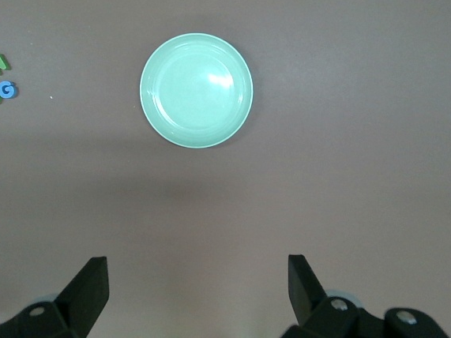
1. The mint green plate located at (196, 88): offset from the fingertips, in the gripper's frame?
left: 2.5 cm, then up: 12.4 cm, then forward: 40.7 cm
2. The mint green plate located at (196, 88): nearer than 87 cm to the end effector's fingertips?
yes
